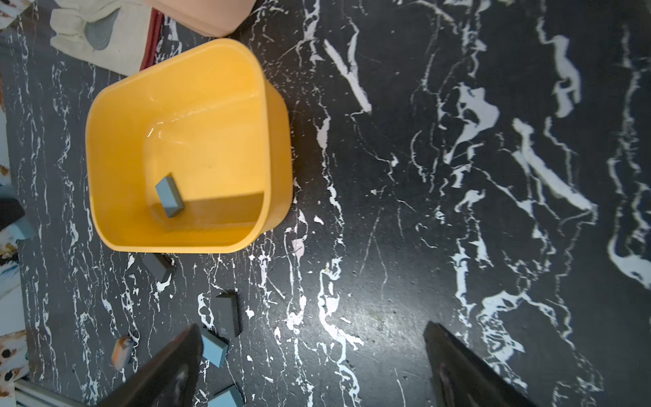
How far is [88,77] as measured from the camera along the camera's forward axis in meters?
0.366

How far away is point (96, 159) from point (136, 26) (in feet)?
0.579

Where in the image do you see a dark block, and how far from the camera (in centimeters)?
[158,266], 30.6 centimeters

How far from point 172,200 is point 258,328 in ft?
0.588

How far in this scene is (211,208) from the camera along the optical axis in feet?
0.894

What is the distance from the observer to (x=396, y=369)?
0.205 meters

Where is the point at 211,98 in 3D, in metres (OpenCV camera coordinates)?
(-0.119, -0.114, 0.259)

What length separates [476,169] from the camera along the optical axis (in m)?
0.176

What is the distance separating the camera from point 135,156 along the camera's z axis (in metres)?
0.299

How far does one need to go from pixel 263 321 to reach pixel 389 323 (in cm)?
13.7

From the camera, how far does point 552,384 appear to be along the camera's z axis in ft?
0.539

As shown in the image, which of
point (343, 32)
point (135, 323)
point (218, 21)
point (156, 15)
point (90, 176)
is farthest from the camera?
point (135, 323)

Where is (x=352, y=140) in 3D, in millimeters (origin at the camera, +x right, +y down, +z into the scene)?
(33, -56, 211)

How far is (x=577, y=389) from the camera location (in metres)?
0.159

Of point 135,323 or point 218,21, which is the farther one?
point 135,323

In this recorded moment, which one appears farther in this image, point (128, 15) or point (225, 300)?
point (128, 15)

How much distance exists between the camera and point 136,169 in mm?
302

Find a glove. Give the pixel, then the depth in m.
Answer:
[98,31], 0.336 m

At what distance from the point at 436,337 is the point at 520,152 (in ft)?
0.497
